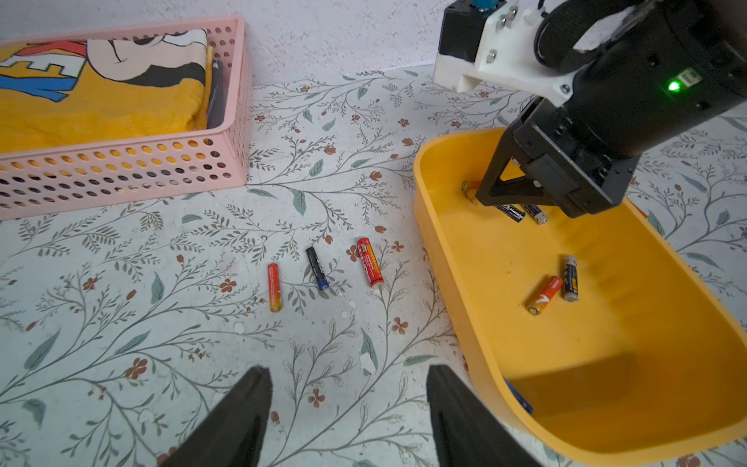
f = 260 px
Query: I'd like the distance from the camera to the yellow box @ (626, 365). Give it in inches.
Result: 8
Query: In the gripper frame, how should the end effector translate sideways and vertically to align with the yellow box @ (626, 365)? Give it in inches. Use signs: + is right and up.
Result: (9, -4)
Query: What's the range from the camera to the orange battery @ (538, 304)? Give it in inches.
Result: 9
